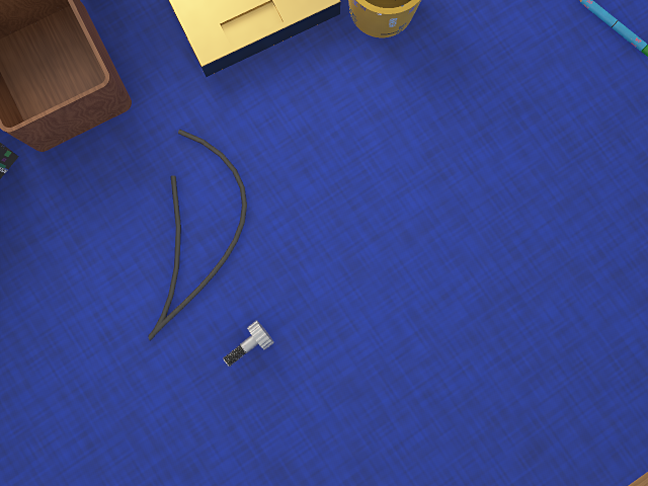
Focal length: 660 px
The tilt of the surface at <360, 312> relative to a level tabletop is 0°.
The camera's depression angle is 83°.
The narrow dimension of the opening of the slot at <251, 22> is 2.2 cm.
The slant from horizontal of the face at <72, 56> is 0°.
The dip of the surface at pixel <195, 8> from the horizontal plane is 0°.
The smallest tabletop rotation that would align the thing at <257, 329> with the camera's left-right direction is 38°.
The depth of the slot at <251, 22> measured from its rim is 0.4 cm.
